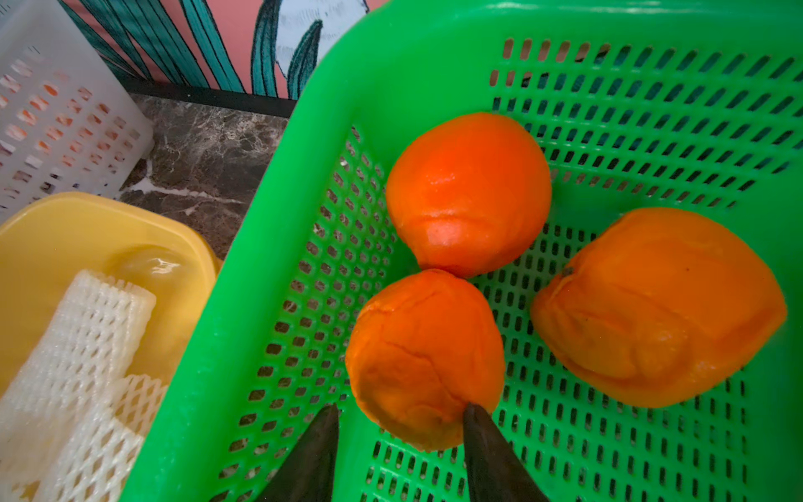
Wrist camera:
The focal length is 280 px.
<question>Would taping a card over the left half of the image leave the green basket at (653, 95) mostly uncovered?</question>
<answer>yes</answer>
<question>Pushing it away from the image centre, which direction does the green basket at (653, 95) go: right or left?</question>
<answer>right</answer>
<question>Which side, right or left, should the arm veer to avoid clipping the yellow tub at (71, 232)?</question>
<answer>right</answer>
